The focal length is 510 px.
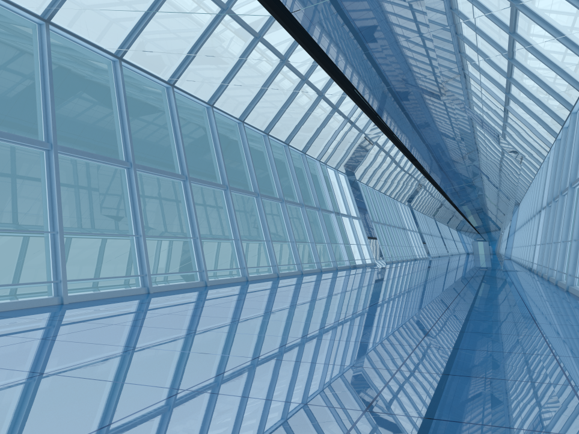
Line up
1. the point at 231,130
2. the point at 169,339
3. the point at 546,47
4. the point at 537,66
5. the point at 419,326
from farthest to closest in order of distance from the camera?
the point at 231,130 > the point at 537,66 > the point at 546,47 > the point at 419,326 > the point at 169,339

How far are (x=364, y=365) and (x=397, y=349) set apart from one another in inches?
26.6

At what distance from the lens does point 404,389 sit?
329 centimetres

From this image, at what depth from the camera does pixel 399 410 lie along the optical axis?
9.50 feet

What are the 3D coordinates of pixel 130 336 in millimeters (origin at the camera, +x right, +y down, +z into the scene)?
(-1404, 1001, 4991)

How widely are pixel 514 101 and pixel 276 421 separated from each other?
11551 mm

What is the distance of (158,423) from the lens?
8.72 feet

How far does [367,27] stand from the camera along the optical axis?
681 centimetres

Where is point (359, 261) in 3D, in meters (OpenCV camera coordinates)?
(2.94, 1.73, 23.01)

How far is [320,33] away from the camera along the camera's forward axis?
674cm

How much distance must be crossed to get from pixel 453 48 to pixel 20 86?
51826mm

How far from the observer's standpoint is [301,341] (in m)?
4.86

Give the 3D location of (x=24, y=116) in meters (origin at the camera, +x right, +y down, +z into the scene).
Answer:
(-25.94, -9.45, 49.08)

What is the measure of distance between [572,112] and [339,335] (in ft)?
40.8

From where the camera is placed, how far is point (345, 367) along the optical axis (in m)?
3.84

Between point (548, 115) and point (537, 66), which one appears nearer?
point (537, 66)

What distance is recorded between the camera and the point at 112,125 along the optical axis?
150 ft

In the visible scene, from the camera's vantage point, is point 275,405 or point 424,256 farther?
point 424,256

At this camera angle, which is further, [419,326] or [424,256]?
[424,256]

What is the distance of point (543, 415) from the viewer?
283 centimetres

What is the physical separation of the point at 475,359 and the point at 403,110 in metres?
7.94

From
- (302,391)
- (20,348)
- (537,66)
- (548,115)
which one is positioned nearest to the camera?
(302,391)

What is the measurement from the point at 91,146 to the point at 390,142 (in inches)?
1508
